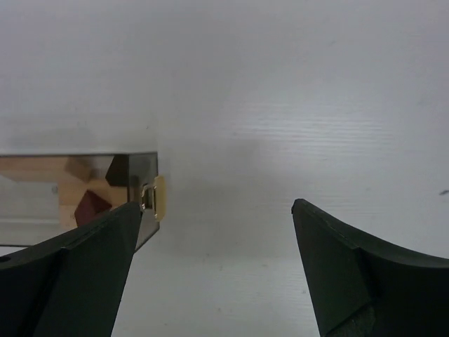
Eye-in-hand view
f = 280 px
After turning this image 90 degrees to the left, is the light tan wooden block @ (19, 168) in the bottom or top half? bottom
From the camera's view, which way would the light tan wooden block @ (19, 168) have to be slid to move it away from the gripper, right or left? left
